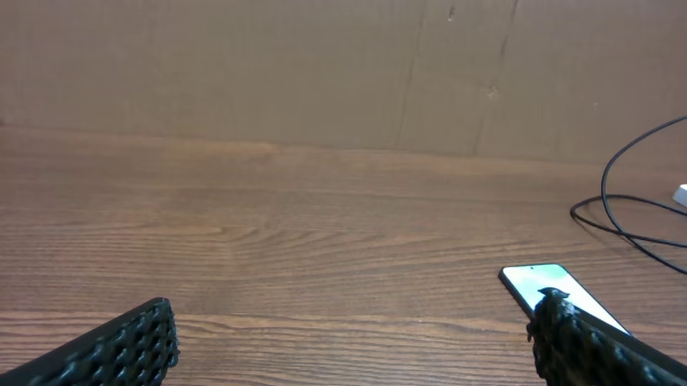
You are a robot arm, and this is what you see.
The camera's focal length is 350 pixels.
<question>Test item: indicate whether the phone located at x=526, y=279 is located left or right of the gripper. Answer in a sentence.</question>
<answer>The answer is right.</answer>
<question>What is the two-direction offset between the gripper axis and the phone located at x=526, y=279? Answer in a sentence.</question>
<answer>It's 18.5cm right and 16.1cm down.</answer>
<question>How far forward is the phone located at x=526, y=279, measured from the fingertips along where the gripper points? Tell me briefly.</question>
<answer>About 20.8cm, forward only.</answer>
